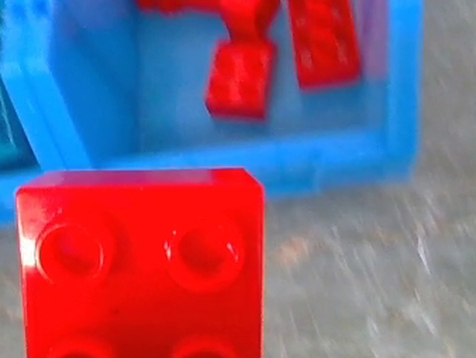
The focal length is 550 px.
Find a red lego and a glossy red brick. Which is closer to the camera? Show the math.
Red lego: at (142, 261), depth ≈ 7.0 cm
Glossy red brick: at (242, 64), depth ≈ 30.0 cm
Comparison: 7.0 < 30.0
Answer: red lego
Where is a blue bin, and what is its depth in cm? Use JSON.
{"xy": [104, 81], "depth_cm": 28.3}
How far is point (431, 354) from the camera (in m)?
0.249
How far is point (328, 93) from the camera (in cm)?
30.0
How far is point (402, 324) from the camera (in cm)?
25.7
